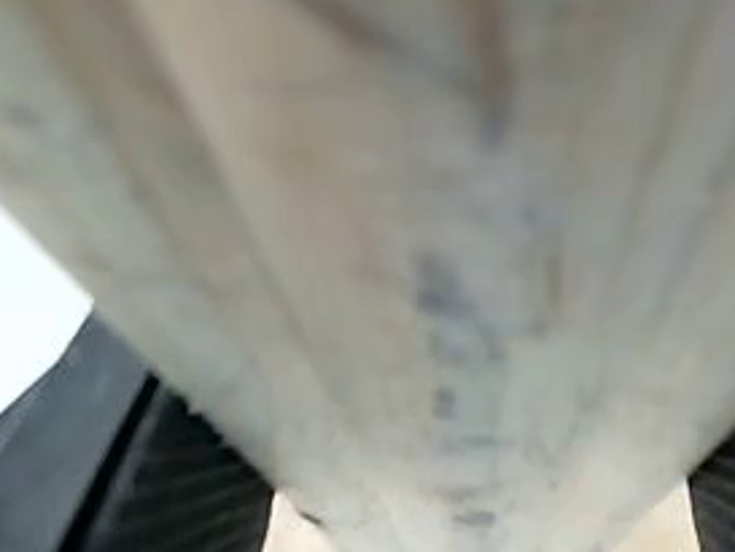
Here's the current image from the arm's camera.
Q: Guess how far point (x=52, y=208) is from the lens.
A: Approx. 5.2 cm
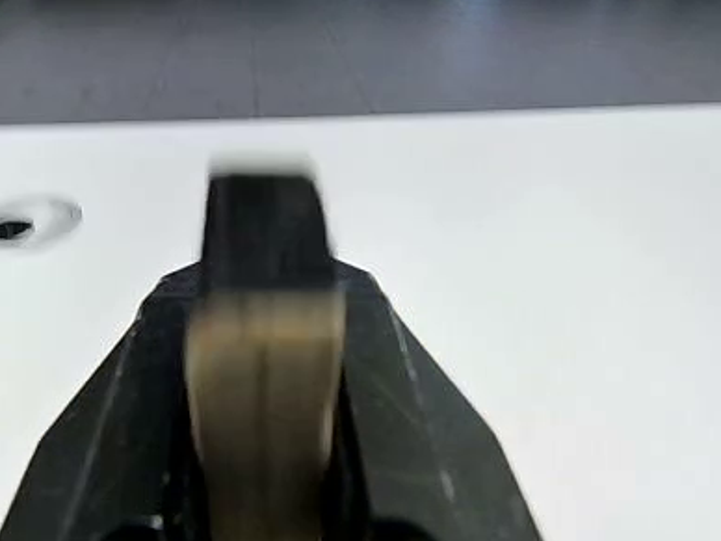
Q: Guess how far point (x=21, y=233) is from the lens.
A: Approx. 27.2 cm
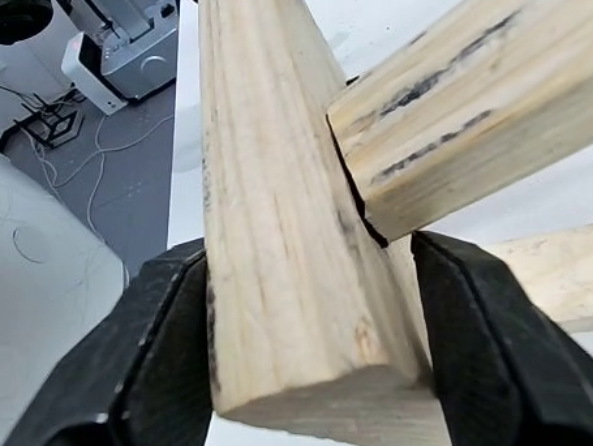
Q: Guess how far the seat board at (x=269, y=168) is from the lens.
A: Approx. 8.3 cm
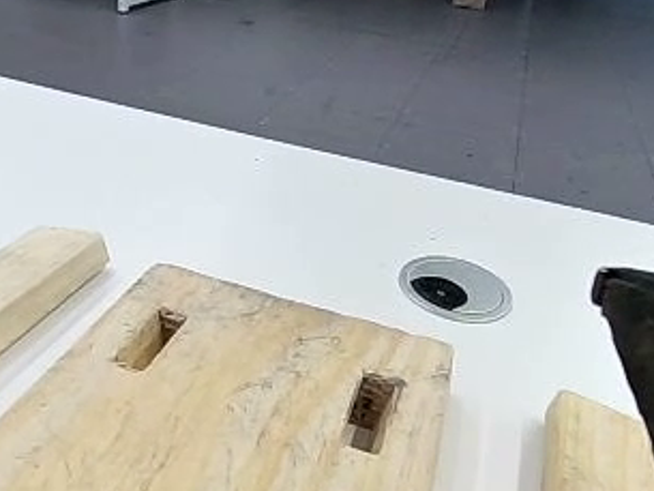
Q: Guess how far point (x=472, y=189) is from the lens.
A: Approx. 46.3 cm
